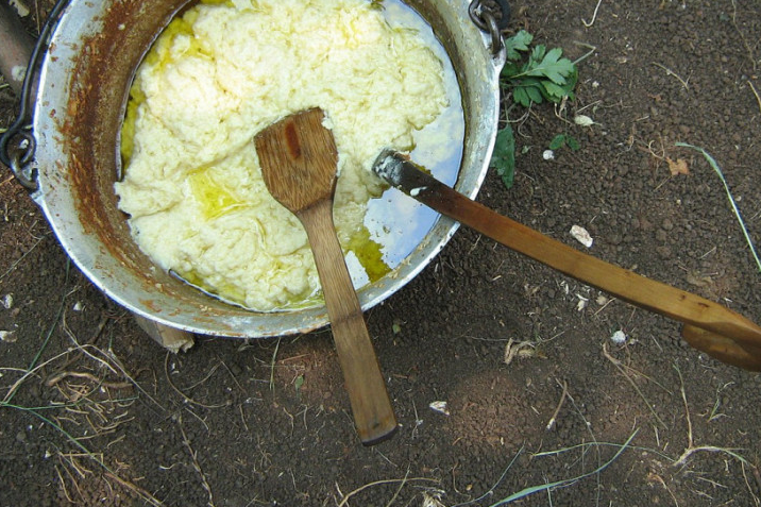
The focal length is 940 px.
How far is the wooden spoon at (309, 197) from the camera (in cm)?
74.5
